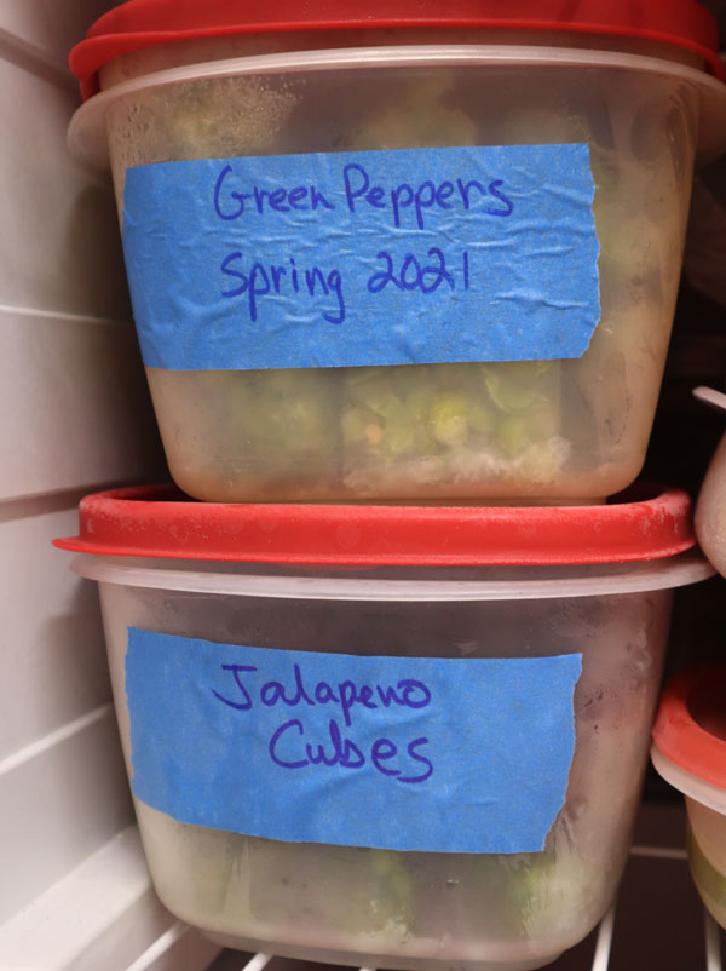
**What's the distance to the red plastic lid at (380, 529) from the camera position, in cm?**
32.8 centimetres

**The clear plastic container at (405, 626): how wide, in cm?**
13.4 centimetres

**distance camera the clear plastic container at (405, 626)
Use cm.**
33.5 centimetres

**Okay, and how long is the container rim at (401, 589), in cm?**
15.0 centimetres

